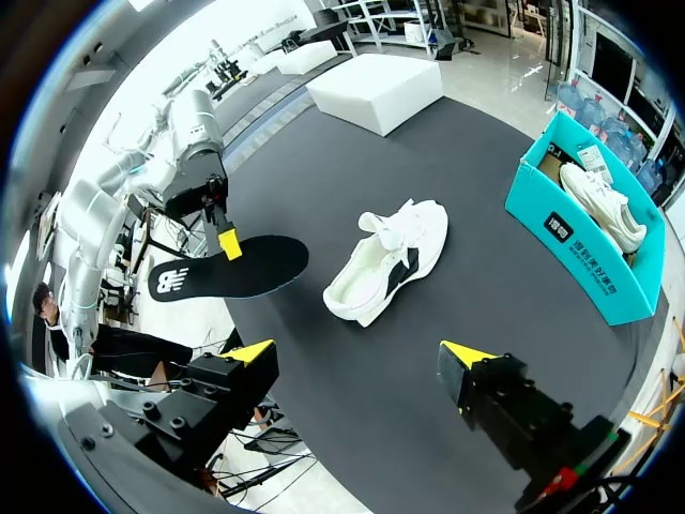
which one closer to camera, the spot at pixel column 333, row 338 or the spot at pixel column 285, row 245? Answer: the spot at pixel column 285, row 245
The spot at pixel column 384, row 201 or the shoe near column 385, row 262, which one's closer? Answer: the shoe near column 385, row 262
how far apart the shoe near column 385, row 262 and the spot at pixel column 384, row 201
Use centimeters. Answer: 21.7 cm
Work out how far the spot at pixel column 252, row 107 is from the camera's viewpoint. Use centimeters. Answer: 109.5 cm
Tell me how far it is between the spot at pixel column 333, row 338 and the spot at pixel column 252, row 107. Use centimeters. Answer: 149.7 cm
